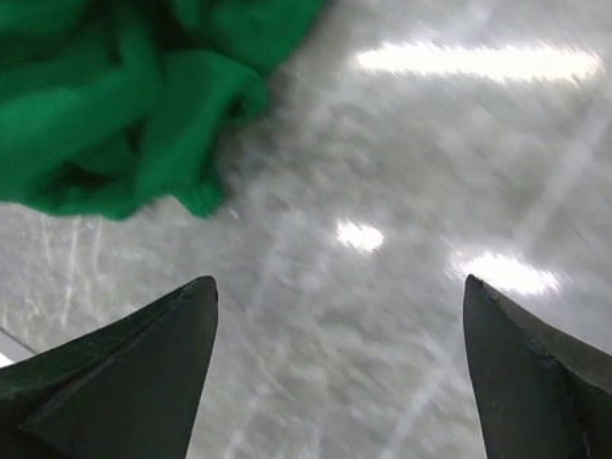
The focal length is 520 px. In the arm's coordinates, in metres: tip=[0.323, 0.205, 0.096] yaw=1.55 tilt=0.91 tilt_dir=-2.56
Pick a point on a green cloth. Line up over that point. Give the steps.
Green cloth: at (93, 47)
Spot straight below the gripper: (462, 243)
Offset right in the image ≈ -0.133 m
Offset up in the image ≈ 0.080 m
Image right, in the arm's axes = (cos(yaw), sin(yaw)) = (cos(1.55), sin(1.55)) = (0.021, 1.000)
Image up, in the arm's axes = (-sin(yaw), cos(yaw)) = (-1.000, 0.021)
Move = offset right × image right + offset up × image up = -0.133 × (0.021, 1.000) + 0.080 × (-1.000, 0.021) = (-0.083, -0.131) m
Target = tip + move = (0.323, 0.205) + (-0.083, -0.131) = (0.240, 0.074) m
Distance to move = √((-0.083)² + (-0.131)²) = 0.155 m
Lined up already (within 0.02 m)? 0.155 ≥ 0.02, so no
